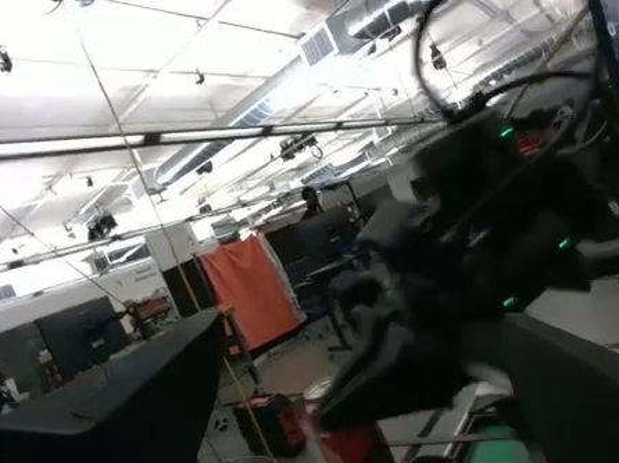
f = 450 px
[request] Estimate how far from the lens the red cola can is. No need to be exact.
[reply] 0.42 m
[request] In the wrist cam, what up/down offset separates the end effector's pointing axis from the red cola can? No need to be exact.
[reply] 0.27 m down
